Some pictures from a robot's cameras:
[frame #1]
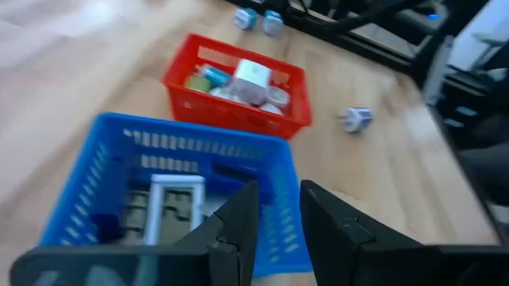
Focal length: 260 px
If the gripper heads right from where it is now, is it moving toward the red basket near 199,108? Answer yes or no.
no

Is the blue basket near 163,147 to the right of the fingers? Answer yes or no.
no

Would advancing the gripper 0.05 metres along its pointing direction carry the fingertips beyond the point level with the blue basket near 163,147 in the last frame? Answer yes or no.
no

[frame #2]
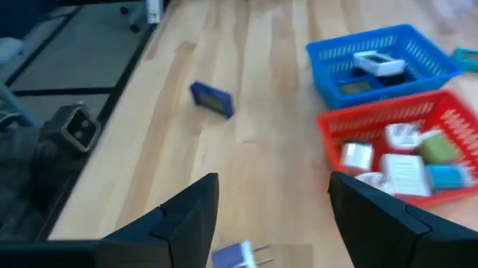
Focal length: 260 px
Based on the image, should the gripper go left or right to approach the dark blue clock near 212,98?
left

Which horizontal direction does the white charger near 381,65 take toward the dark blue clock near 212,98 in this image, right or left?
left

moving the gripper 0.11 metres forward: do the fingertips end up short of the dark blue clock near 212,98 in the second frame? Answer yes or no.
yes

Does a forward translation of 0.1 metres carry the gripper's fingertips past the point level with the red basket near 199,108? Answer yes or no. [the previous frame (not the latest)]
no

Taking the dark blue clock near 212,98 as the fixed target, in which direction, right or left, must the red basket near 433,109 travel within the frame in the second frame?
left

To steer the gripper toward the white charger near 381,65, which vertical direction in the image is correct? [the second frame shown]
up

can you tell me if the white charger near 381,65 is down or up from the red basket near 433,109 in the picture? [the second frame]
up

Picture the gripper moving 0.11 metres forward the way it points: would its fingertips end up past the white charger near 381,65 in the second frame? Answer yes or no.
no

